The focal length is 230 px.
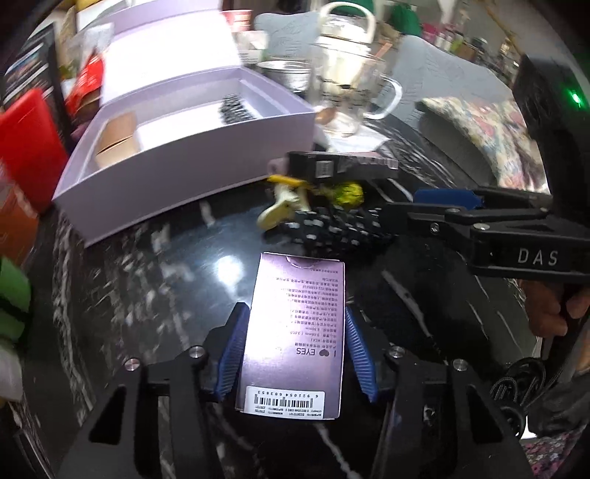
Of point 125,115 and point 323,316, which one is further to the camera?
point 125,115

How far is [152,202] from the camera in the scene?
14.7 centimetres

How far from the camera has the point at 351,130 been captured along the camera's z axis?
0.773 ft

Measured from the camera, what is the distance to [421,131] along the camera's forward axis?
42.5cm

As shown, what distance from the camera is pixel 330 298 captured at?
0.118 metres

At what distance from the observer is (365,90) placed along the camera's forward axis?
0.604 ft

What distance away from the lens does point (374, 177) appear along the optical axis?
170mm

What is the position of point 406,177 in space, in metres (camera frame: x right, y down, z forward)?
(0.125, -0.080, 0.219)

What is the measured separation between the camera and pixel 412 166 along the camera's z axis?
0.770ft

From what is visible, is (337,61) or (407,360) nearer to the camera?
(407,360)

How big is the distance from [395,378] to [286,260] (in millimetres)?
85

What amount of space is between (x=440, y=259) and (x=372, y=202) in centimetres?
7.8

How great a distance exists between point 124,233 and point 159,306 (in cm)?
7.6

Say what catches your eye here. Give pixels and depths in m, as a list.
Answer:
- small purple carton (295, 332): 0.108 m
- black marble bench (148, 258): 0.137 m
- open lilac gift box (177, 162): 0.134 m

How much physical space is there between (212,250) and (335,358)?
4.07 inches

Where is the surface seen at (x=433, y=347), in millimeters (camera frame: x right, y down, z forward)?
(94, 66, 122)

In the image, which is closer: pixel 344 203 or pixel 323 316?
pixel 323 316

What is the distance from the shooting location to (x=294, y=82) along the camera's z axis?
28.8 cm
